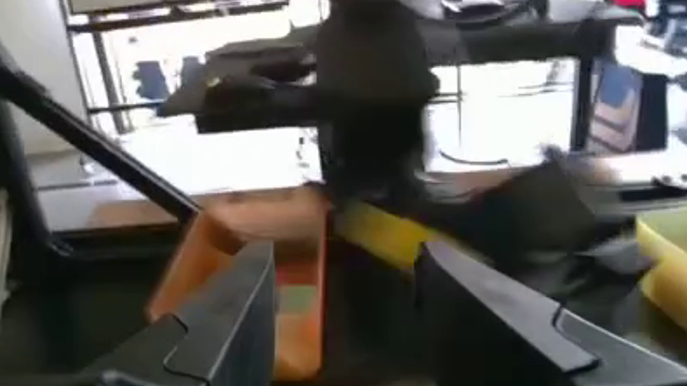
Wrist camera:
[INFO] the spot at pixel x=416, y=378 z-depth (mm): 415
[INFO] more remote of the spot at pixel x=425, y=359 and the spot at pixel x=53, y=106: spot at pixel x=53, y=106
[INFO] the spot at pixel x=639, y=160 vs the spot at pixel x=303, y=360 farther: spot at pixel x=639, y=160
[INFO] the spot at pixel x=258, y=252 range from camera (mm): 98
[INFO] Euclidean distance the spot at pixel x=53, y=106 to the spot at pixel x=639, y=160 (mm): 646
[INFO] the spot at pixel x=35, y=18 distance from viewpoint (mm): 2877
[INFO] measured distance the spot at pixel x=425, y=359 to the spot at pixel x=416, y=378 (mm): 21
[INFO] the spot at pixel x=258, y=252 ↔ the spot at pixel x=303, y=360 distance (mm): 341
